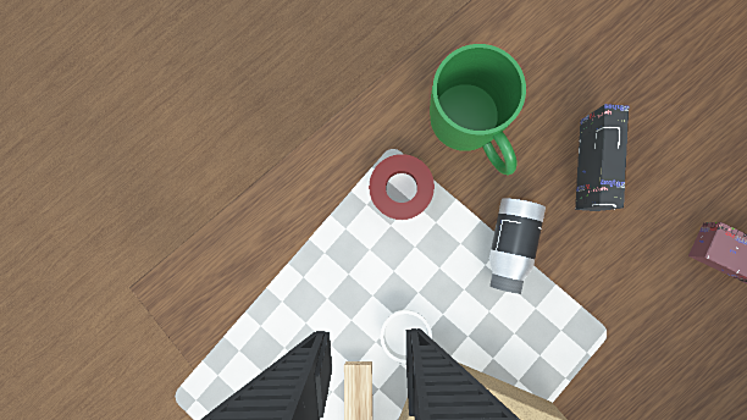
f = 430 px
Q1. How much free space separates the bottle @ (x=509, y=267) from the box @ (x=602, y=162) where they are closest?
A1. 3.8 cm

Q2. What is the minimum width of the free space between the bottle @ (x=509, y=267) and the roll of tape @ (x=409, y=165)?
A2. 6.6 cm

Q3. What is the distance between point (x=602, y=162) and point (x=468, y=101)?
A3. 14.4 cm

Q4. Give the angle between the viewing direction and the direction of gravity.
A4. 5°

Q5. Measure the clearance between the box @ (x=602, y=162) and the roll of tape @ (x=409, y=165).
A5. 14.6 cm

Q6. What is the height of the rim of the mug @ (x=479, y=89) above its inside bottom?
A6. 8.3 cm

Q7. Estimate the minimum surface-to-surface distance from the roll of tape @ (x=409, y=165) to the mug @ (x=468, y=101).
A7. 3.0 cm

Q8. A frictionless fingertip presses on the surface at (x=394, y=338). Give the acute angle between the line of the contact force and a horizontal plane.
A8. 89°

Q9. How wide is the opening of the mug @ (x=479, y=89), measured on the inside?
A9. 7.2 cm

